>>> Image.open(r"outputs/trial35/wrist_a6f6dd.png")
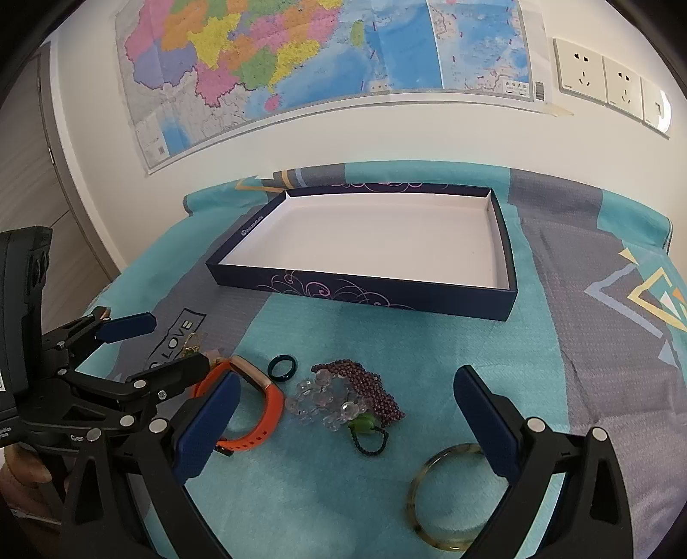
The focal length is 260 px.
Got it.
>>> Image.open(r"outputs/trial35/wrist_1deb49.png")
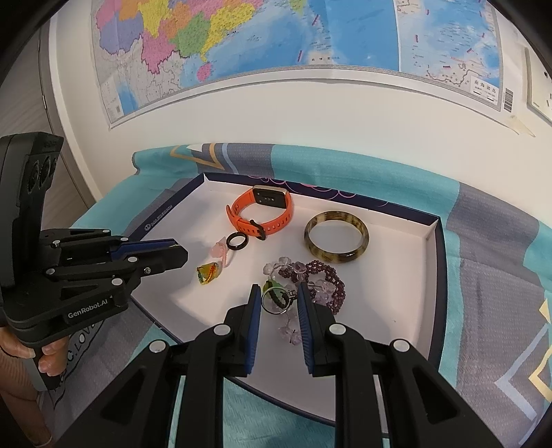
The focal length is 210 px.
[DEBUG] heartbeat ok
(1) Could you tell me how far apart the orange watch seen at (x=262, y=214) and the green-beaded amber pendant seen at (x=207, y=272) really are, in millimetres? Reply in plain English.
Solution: In the real scene, the orange watch seen at (x=262, y=214) and the green-beaded amber pendant seen at (x=207, y=272) are separated by 93 mm, point to point.
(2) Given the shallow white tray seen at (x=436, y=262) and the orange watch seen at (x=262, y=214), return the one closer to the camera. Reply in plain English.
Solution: Looking at the shallow white tray seen at (x=436, y=262) and the orange watch seen at (x=262, y=214), what sits nearer the lens is the shallow white tray.
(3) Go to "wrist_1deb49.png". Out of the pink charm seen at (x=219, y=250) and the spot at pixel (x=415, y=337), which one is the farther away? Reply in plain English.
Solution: Of the pair the pink charm seen at (x=219, y=250) and the spot at pixel (x=415, y=337), the one farther out is the pink charm seen at (x=219, y=250).
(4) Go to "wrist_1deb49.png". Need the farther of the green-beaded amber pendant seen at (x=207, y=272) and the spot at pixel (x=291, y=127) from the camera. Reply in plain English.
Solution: Checking the green-beaded amber pendant seen at (x=207, y=272) against the spot at pixel (x=291, y=127), the farther from the camera turns out to be the spot at pixel (x=291, y=127).
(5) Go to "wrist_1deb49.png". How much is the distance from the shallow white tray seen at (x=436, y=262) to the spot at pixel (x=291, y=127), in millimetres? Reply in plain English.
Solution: The straight-line distance between the shallow white tray seen at (x=436, y=262) and the spot at pixel (x=291, y=127) is 239 mm.
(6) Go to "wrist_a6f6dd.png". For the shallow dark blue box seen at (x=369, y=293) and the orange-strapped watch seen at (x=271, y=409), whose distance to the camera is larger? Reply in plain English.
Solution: Between the shallow dark blue box seen at (x=369, y=293) and the orange-strapped watch seen at (x=271, y=409), the greater distance from the camera belongs to the shallow dark blue box.
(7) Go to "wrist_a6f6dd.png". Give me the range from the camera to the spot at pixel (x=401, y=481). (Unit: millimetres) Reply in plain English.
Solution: The spot at pixel (x=401, y=481) sits 113 mm from the camera.
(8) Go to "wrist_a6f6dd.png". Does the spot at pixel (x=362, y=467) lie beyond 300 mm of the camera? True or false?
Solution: false
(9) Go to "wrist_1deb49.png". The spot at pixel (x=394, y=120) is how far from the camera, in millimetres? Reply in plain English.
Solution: In camera coordinates, the spot at pixel (x=394, y=120) has a depth of 189 mm.
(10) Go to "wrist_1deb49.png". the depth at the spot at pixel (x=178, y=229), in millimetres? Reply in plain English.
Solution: The spot at pixel (x=178, y=229) has a depth from the camera of 238 mm.
